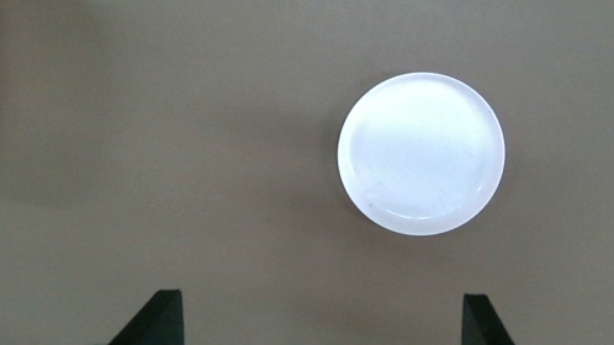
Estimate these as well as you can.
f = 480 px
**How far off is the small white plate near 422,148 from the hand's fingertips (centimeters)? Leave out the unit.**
39.3

